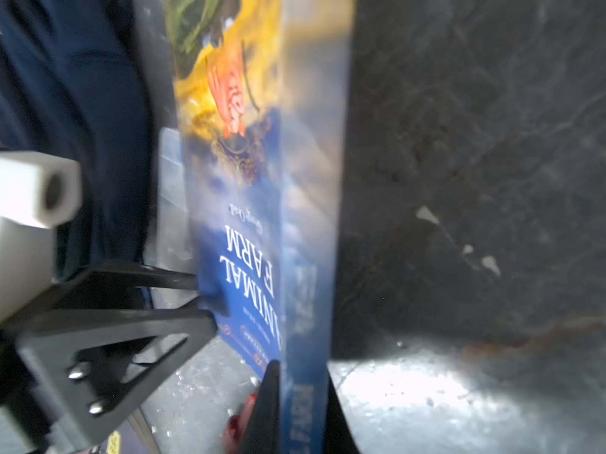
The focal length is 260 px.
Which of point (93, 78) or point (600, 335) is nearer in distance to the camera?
point (600, 335)

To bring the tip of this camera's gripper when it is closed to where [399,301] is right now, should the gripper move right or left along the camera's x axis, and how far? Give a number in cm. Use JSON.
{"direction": "right", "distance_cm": 4.4}

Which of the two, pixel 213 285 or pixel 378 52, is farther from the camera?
pixel 213 285

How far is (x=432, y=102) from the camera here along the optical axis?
0.305 ft

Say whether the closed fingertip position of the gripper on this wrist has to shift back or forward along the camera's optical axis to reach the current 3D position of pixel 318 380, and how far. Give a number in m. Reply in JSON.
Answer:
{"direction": "back", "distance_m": 0.039}

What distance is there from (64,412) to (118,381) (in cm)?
2.2

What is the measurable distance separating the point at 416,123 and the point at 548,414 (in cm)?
10.2

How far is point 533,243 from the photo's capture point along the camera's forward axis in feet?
0.27

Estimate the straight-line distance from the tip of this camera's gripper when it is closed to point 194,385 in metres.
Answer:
0.20

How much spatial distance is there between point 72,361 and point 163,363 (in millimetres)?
39

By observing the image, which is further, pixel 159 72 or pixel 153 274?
pixel 159 72

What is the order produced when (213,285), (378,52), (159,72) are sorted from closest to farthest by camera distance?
(378,52)
(213,285)
(159,72)

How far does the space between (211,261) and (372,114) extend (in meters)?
0.11

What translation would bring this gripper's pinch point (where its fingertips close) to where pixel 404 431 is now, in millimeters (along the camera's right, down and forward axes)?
(48, 37, 22)

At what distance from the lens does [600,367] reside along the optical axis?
0.249ft

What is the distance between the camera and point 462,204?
9.1cm

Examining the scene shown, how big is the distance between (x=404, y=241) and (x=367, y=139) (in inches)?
1.70

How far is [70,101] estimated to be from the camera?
7.41 inches

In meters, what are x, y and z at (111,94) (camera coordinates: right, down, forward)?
(-0.144, -0.094, 0.189)

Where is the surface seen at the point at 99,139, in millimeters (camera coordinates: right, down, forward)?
(-154, -62, 190)

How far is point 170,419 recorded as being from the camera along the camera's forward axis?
289mm

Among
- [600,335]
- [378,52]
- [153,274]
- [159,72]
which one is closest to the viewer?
[600,335]

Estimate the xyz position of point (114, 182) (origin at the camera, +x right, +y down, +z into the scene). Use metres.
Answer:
(-0.154, -0.034, 0.206)

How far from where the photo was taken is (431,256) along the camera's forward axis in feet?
0.33

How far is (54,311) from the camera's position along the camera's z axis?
0.12m

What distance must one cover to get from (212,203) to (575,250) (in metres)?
0.14

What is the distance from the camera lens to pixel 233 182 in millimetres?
105
